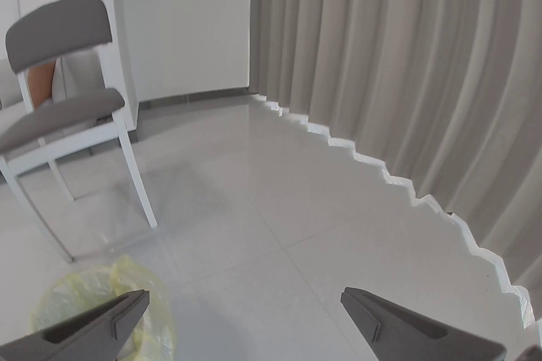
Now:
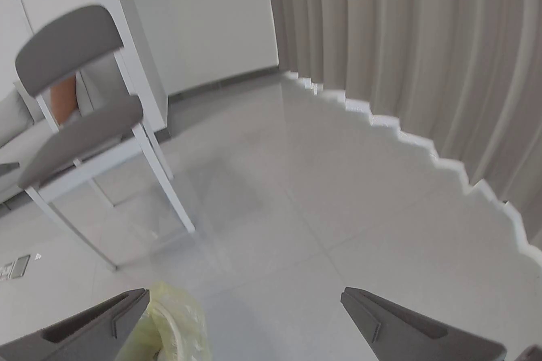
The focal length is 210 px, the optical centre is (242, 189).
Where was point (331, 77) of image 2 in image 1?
[297, 99]
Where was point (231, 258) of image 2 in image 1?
[192, 253]
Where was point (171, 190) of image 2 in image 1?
[139, 180]
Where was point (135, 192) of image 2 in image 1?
[98, 188]
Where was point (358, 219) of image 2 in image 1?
[314, 222]
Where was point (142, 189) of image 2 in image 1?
[105, 185]
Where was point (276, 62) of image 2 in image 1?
[246, 84]
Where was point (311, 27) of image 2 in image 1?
[283, 53]
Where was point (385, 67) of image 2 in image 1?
[346, 94]
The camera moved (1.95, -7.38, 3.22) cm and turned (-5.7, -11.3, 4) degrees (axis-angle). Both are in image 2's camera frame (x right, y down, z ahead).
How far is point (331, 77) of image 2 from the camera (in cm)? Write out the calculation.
Match in image 1: (297, 99)
Lens distortion: too large to triangulate
Depth ~ 126.8 cm
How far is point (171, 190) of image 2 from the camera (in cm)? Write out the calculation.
Match in image 1: (139, 180)
Lens distortion: too large to triangulate
Depth ~ 60.9 cm
